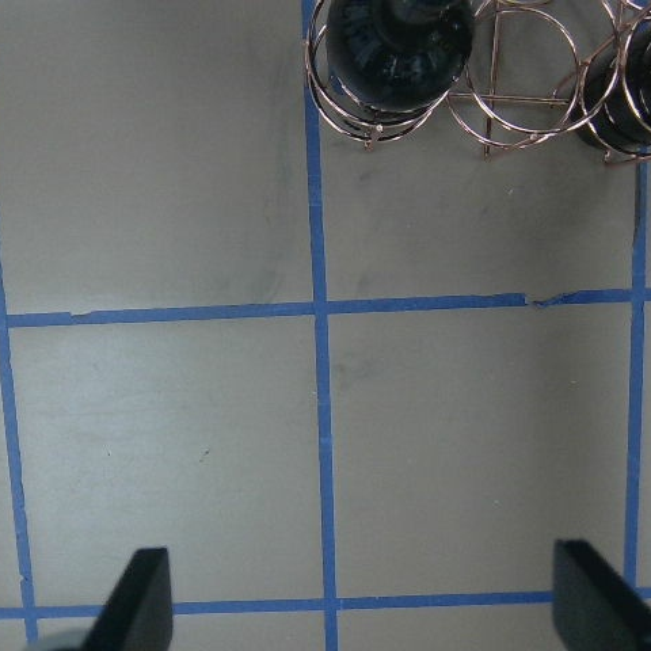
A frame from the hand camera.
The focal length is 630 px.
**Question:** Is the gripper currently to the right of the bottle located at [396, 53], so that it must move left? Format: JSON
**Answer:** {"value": false}

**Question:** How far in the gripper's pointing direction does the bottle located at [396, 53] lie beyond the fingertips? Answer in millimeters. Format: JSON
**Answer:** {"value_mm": 140}

